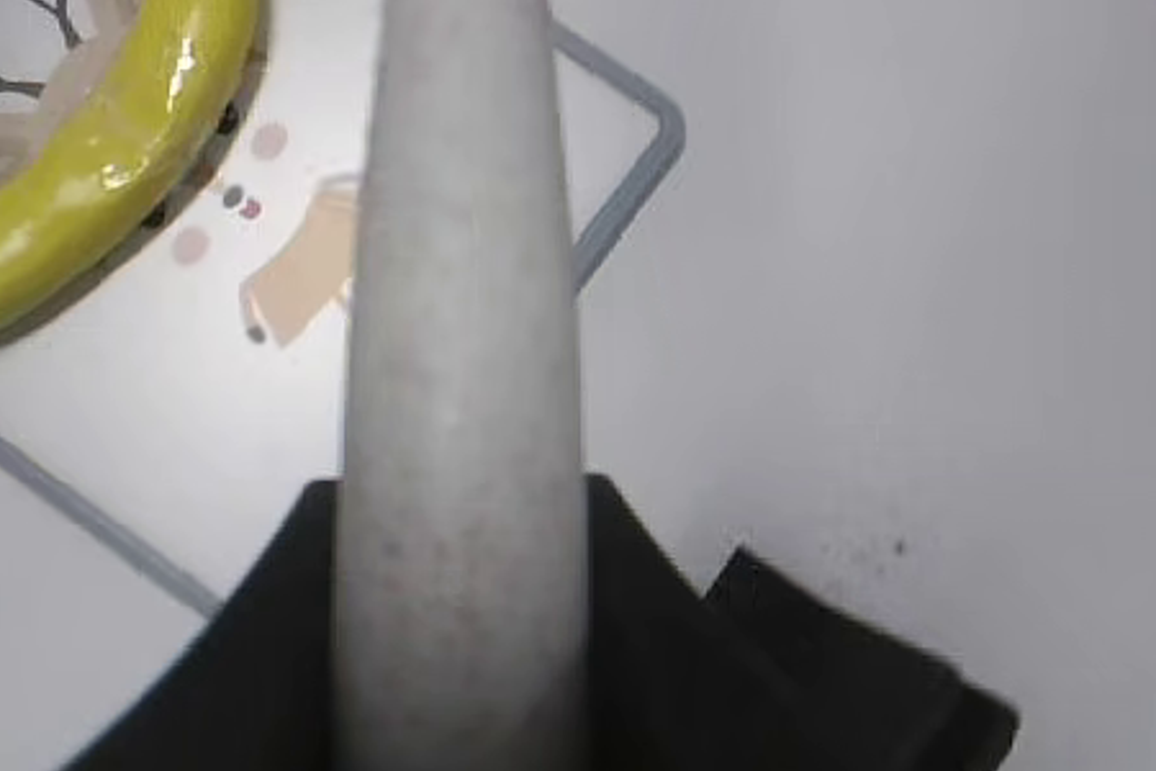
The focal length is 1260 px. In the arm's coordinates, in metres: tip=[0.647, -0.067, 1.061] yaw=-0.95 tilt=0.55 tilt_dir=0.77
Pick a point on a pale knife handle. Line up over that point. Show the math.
Pale knife handle: at (463, 258)
Spot straight below the gripper: (463, 577)
Error right in the image: about 0.003 m
Error up in the image: about 0.025 m
Image right, in the arm's axes = (cos(yaw), sin(yaw)) = (cos(-0.95), sin(-0.95)) = (0.582, -0.813)
Image up, in the arm's axes = (-sin(yaw), cos(yaw)) = (0.813, 0.582)
Move = error right * image right + error up * image up = 0.003 * (0.582, -0.813) + 0.025 * (0.813, 0.582) = (0.022, 0.012) m
Target = tip + move = (0.647, -0.067) + (0.022, 0.012) = (0.669, -0.055) m
Distance to move = sqrt(0.022^2 + 0.012^2) = 0.025 m
Lined up before the move (within 0.02 m)? 0.025 >= 0.02, so no
